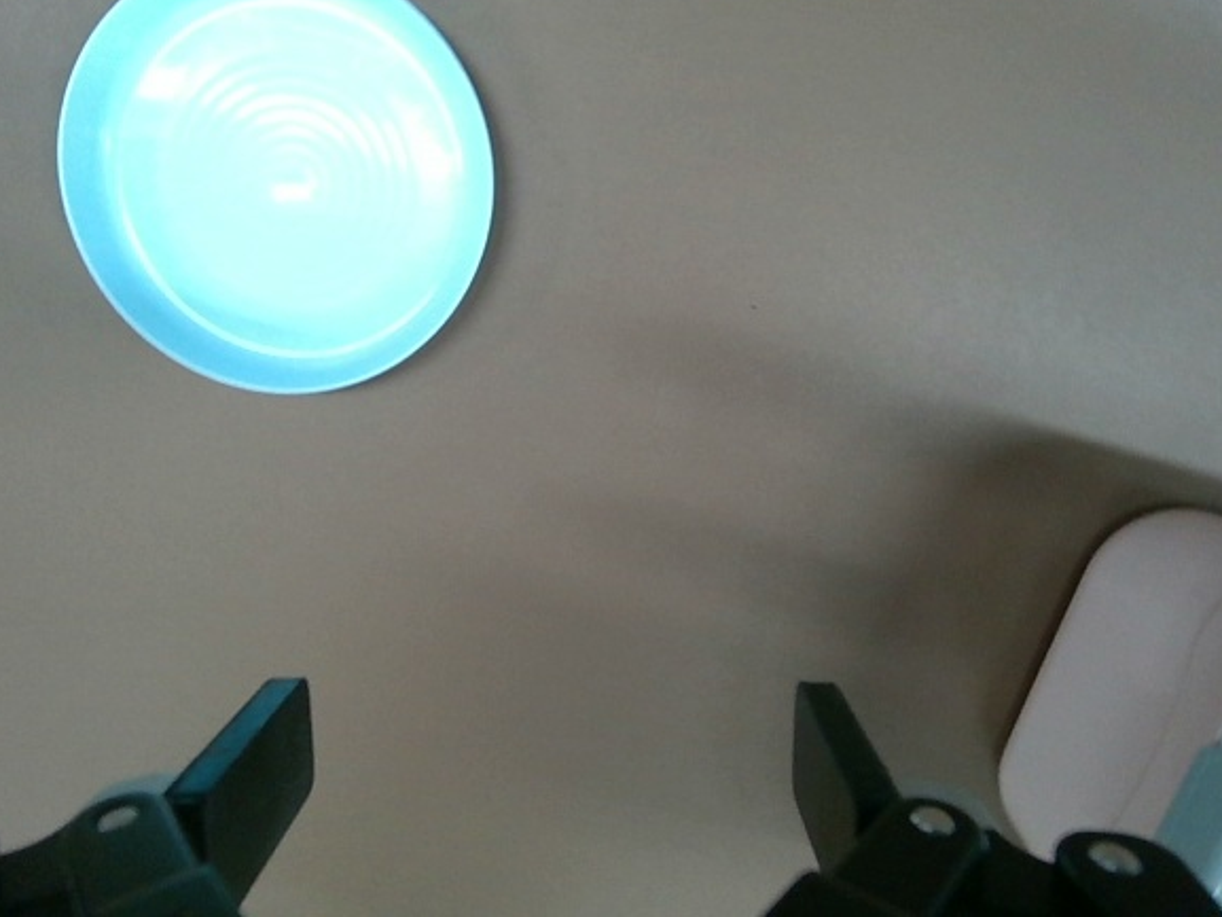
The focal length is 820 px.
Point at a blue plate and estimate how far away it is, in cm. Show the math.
Location: (274, 155)
Endpoints: (113, 6), (437, 330)
Size in the image = sqrt((437 - 113)^2 + (330 - 6)^2) = 458 px
True size: about 18.4 cm
Distance = focal length * true size / size in the image = 820 * 18.4 / 458 = 32.9 cm
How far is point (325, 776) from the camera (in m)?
0.432
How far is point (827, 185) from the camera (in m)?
0.375
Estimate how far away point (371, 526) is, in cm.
40.4
